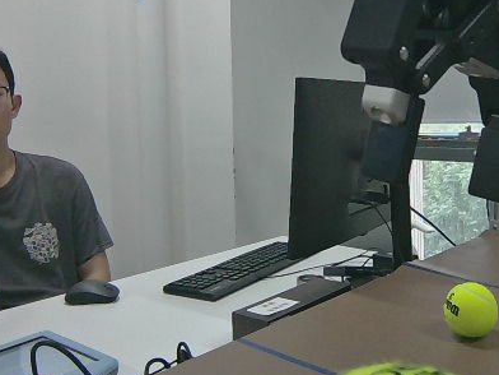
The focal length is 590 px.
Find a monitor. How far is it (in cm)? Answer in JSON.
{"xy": [336, 204], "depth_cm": 113.6}
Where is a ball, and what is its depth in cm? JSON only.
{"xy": [470, 306], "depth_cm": 74.0}
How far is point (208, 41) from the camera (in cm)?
246.7
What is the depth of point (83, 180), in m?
1.562
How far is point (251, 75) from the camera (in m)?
2.496
